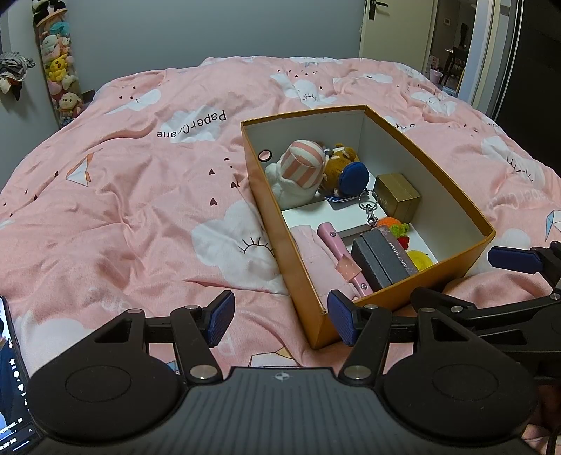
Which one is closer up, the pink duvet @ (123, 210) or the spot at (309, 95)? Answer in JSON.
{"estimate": "pink duvet @ (123, 210)"}
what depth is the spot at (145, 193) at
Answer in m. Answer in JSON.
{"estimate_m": 0.388}
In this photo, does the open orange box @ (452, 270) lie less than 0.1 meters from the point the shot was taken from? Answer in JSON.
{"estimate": false}
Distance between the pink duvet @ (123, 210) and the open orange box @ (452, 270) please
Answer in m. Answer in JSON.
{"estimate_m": 0.443}
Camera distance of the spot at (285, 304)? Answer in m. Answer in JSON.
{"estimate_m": 0.288}
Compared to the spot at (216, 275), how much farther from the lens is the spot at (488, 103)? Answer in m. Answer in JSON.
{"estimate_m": 1.081}
